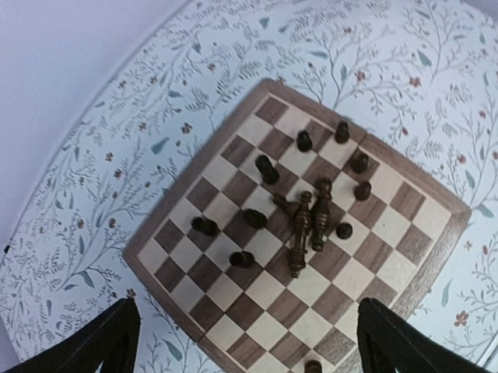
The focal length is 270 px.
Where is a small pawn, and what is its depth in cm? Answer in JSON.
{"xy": [305, 144], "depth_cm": 26.1}
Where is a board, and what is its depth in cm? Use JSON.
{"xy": [260, 320], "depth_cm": 23.2}
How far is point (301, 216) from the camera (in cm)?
23.5
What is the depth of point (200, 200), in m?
0.286
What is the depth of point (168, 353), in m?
0.269
